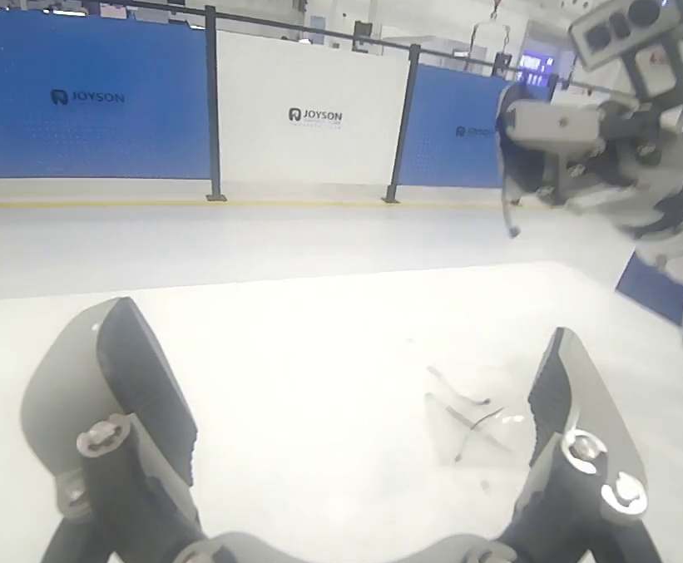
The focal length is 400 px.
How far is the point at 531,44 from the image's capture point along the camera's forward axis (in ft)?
15.224

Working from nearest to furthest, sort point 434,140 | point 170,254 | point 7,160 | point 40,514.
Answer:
point 40,514
point 170,254
point 7,160
point 434,140

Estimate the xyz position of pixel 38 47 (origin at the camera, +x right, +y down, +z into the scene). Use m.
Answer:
(-1.741, -1.344, 2.302)

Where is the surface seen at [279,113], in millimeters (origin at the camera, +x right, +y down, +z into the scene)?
(-446, -1201, 2937)

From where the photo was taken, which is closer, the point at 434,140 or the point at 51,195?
the point at 51,195

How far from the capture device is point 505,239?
3001 millimetres

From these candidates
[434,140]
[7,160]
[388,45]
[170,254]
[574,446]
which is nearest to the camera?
[574,446]

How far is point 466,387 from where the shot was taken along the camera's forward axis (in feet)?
1.424

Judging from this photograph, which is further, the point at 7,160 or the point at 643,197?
the point at 7,160

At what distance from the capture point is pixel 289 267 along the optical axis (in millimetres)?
2250

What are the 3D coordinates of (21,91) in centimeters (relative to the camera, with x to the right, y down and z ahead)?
(-190.5, -113.4, 237.9)

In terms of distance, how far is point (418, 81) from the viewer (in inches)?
122.38

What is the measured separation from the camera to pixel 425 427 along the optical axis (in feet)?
1.231

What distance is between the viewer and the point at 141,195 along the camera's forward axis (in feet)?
9.558

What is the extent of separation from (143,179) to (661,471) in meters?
3.166

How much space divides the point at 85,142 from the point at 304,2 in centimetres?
390.4

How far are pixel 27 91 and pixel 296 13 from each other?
12.846 feet

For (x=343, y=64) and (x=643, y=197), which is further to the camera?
(x=343, y=64)

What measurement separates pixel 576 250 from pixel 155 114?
3133mm

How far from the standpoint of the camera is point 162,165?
9.342 feet

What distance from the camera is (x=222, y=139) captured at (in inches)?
114.20

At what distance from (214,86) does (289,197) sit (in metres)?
0.938

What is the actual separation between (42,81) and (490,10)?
473.7 cm
